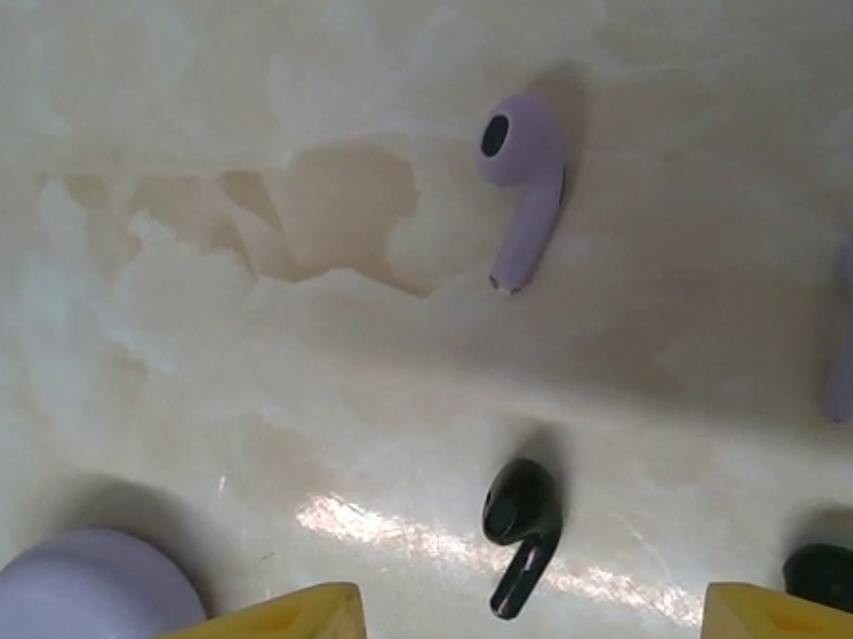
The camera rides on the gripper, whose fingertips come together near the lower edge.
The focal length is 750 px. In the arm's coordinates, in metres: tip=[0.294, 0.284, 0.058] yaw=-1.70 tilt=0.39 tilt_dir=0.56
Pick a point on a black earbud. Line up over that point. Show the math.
Black earbud: at (521, 510)
Spot straight below the gripper: (597, 492)
Error right in the picture: about -0.011 m
Error up in the picture: about 0.001 m
Picture right, in the arm's axes = (cos(yaw), sin(yaw)) = (cos(-1.70), sin(-1.70)) = (-0.129, -0.992)
Picture up, in the arm's axes = (-sin(yaw), cos(yaw)) = (0.992, -0.129)
Move = error right * picture right + error up * picture up = -0.011 * (-0.129, -0.992) + 0.001 * (0.992, -0.129) = (0.002, 0.011) m
New position = tip + move = (0.294, 0.284) + (0.002, 0.011) = (0.296, 0.295) m
Length of the move = sqrt(0.002^2 + 0.011^2) = 0.011 m
Lined up to begin with (within 0.02 m)? 0.011 < 0.02, so yes
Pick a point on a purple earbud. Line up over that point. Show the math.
Purple earbud: at (521, 151)
Spot straight below the gripper: (597, 492)
Error right in the picture: about -0.009 m
Error up in the picture: about 0.060 m
Picture right, in the arm's axes = (cos(yaw), sin(yaw)) = (cos(-1.70), sin(-1.70)) = (-0.129, -0.992)
Picture up, in the arm's axes = (-sin(yaw), cos(yaw)) = (0.992, -0.129)
Move = error right * picture right + error up * picture up = -0.009 * (-0.129, -0.992) + 0.060 * (0.992, -0.129) = (0.061, 0.001) m
New position = tip + move = (0.294, 0.284) + (0.061, 0.001) = (0.355, 0.285) m
Length of the move = sqrt(0.061^2 + 0.001^2) = 0.061 m
Lined up to begin with (within 0.02 m)? 0.061 >= 0.02, so no
